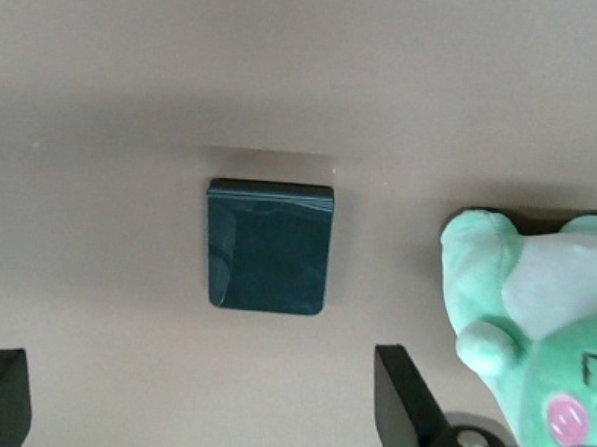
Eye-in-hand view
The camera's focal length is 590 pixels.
How far forward until the jaws are level with the green plush toy at 593,338 (m)? -> 0.037 m.
What is the lateral distance, with direction, from the gripper tips to the green plush toy at 593,338 (m)? -> Right: 0.134 m.
